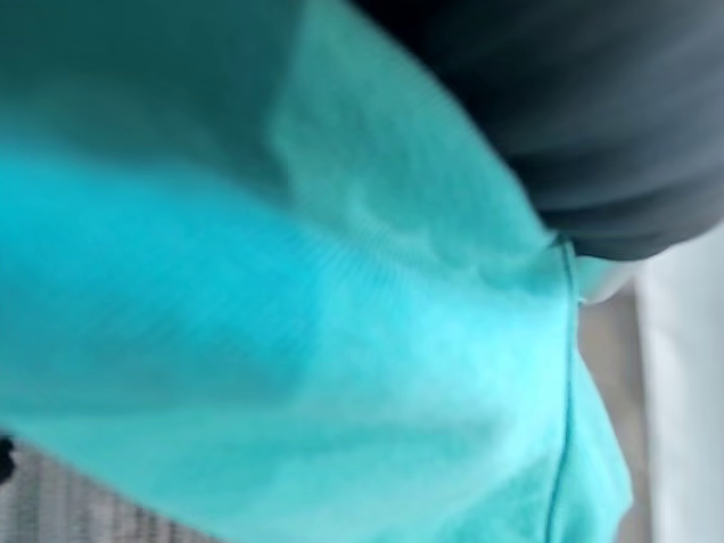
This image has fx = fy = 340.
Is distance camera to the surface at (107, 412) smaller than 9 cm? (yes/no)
yes
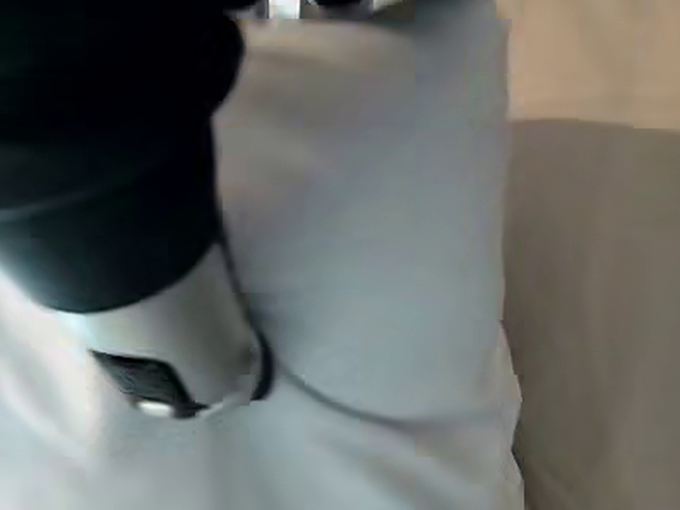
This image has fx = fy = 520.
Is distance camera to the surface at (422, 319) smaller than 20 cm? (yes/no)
yes
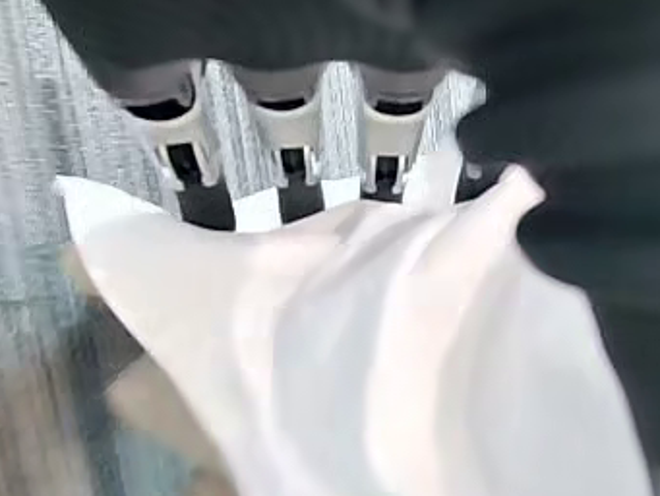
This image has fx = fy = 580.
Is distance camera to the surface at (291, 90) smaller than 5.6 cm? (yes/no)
no
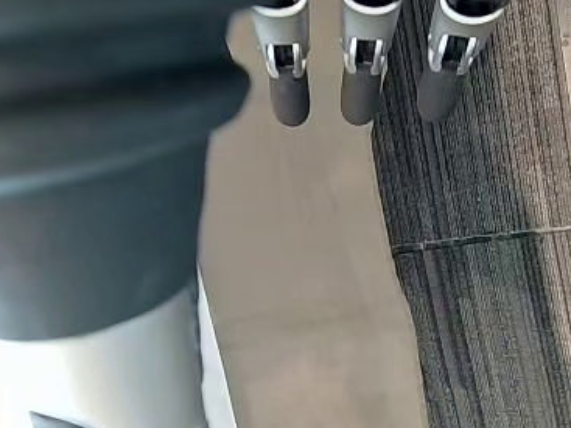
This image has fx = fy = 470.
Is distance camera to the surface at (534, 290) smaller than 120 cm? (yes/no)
yes
